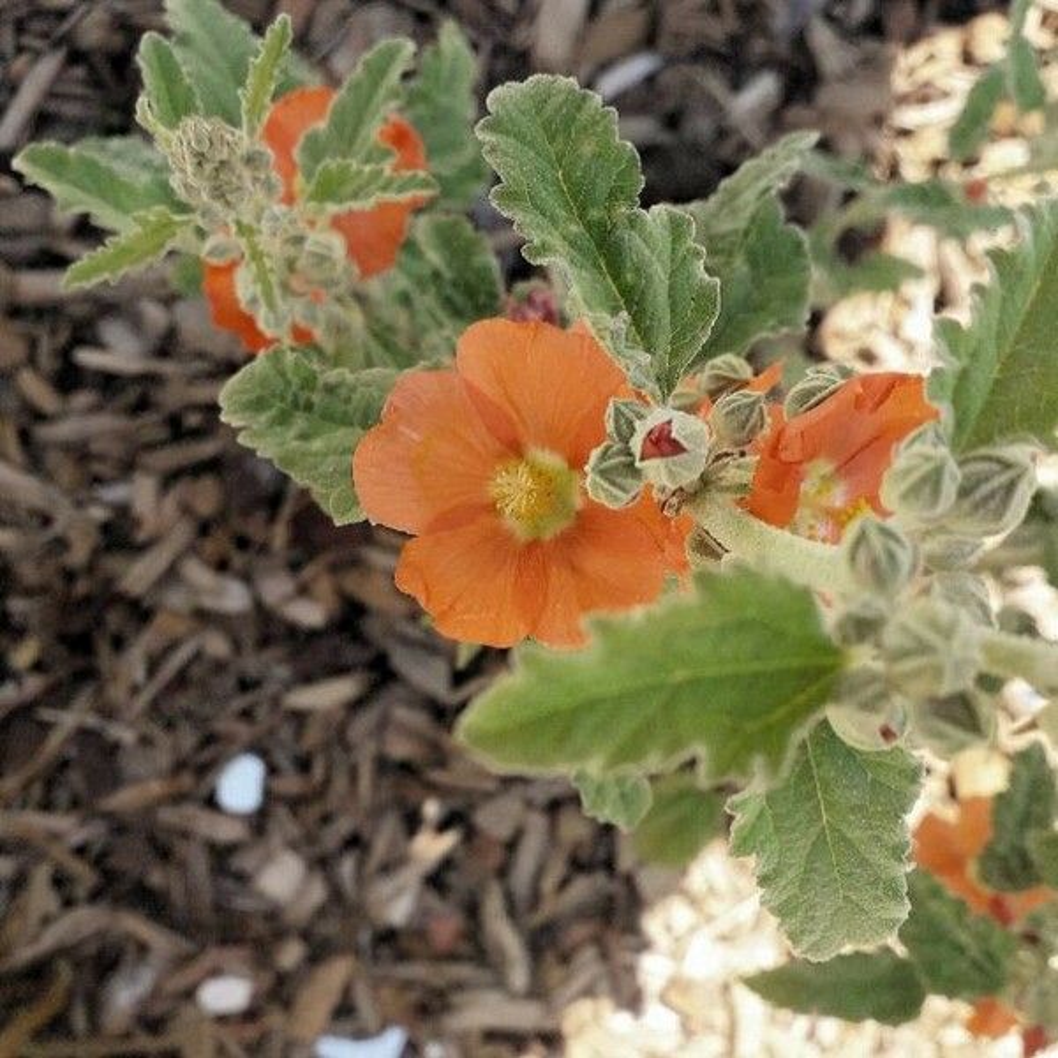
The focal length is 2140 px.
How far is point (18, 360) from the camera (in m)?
0.400
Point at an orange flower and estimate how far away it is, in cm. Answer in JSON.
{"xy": [512, 489], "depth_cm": 24.8}
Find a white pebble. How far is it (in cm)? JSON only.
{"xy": [364, 1048], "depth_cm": 40.2}
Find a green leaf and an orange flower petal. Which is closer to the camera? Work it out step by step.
Green leaf: at (667, 686), depth ≈ 18.9 cm
Orange flower petal: at (542, 383), depth ≈ 23.7 cm
Comparison: 18.9 < 23.7
Closer: green leaf
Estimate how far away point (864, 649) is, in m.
0.199
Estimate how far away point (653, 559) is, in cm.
23.6
